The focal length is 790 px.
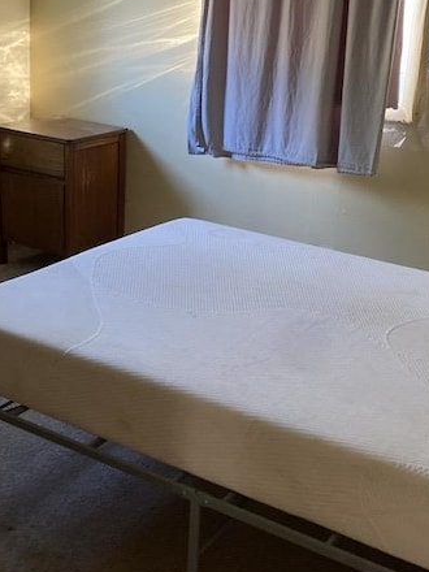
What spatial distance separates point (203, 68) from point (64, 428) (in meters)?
1.74

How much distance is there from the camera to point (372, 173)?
130 inches

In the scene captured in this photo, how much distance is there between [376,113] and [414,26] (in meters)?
0.38

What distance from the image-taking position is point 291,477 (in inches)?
65.5

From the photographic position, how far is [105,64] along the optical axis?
3944 millimetres

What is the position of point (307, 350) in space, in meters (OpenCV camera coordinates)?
(0.23, 0.15, 2.01)

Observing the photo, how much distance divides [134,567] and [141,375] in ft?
1.79

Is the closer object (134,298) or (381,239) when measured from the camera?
(134,298)

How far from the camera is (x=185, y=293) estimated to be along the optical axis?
2311mm

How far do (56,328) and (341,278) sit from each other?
0.92 meters

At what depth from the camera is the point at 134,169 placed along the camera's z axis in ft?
13.3

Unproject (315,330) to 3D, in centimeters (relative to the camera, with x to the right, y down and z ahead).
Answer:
(26, 11, 212)

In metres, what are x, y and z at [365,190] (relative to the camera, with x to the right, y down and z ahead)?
(0.66, -0.42, 3.47)

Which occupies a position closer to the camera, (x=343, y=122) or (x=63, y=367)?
(x=63, y=367)

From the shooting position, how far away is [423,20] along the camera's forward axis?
124 inches

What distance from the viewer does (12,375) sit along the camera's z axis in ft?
6.57

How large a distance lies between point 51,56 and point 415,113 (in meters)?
1.96

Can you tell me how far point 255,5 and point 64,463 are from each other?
6.75ft

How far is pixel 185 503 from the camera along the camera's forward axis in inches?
91.6

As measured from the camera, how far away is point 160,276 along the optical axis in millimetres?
2418

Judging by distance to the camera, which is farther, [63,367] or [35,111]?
[35,111]

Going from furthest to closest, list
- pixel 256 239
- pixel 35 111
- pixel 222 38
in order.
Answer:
pixel 35 111, pixel 222 38, pixel 256 239

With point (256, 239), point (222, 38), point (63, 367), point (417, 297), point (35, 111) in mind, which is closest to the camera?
point (63, 367)
